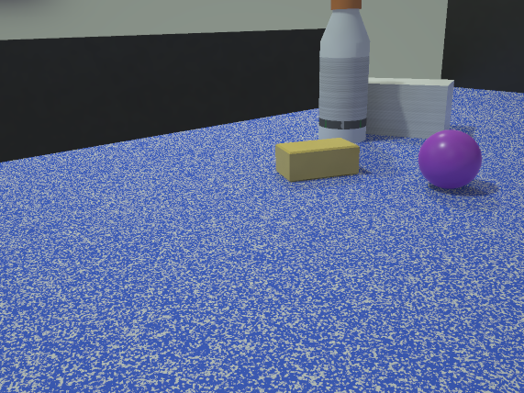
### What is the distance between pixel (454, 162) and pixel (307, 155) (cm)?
10.5

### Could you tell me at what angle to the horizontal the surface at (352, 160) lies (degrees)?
90

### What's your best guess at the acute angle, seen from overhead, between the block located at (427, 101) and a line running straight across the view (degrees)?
27

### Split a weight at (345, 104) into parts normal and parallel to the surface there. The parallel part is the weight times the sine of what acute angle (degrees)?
90

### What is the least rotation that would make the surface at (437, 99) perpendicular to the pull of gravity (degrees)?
90

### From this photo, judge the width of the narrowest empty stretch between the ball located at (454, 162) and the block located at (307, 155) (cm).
4.6

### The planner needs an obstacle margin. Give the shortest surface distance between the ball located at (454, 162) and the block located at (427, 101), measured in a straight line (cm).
13.6

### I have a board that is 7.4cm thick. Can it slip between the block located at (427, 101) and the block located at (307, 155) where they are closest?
Yes

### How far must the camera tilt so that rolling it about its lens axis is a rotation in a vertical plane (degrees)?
20

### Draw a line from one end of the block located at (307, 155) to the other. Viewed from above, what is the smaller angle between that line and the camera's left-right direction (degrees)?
18

